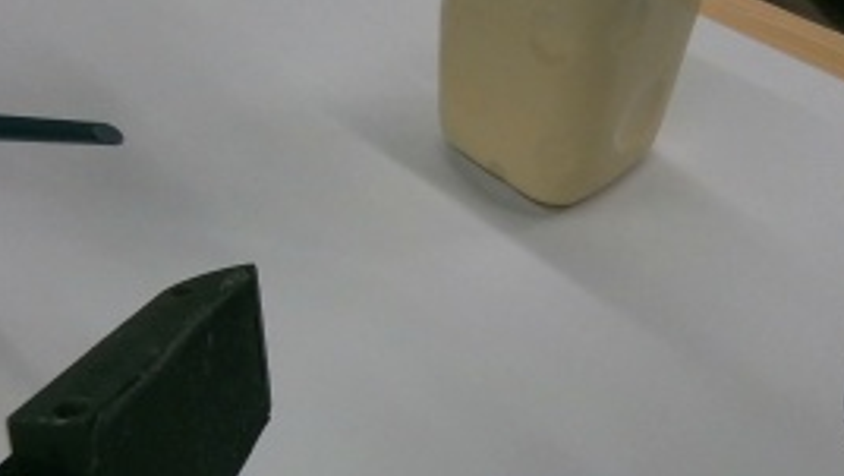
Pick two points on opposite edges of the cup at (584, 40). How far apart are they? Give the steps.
Physical span ≈ 9.5 cm
Opposite edges: (442, 36), (688, 43)
Apparent span = √((688 − 442)² + (43 − 36)²) = 246 px
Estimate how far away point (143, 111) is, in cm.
31.6
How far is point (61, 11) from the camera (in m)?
0.369
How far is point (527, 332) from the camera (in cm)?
24.8
